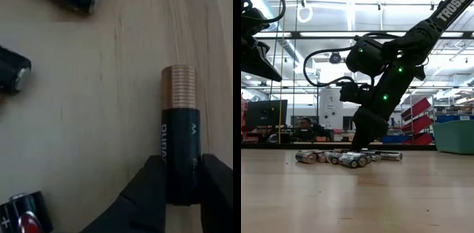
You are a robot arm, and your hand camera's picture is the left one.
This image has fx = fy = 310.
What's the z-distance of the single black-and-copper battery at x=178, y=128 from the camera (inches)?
About 4.0 inches.
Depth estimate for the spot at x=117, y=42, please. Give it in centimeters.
About 12.2 centimeters.
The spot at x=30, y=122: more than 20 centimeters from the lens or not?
No.
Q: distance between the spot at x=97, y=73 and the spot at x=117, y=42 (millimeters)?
About 15 millimeters.
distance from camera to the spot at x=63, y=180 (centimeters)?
About 10.9 centimeters.
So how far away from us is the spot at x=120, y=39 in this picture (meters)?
About 0.122 meters.
